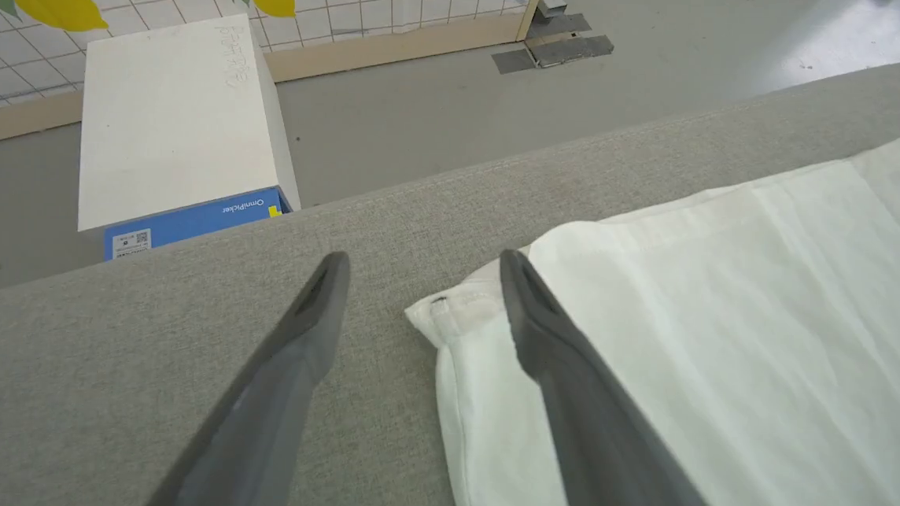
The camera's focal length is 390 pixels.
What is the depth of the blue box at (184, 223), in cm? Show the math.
Actual size ~ 20.4 cm
Edges: (105, 244), (284, 197)
Apparent size = sqrt((284 - 105)**2 + (244 - 197)**2) = 185 px
Distance = focal length * actual size / apparent size = 390 * 20.4 / 185 = 43.0 cm
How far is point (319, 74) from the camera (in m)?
0.692
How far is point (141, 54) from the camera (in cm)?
51.4
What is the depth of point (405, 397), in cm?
16.2
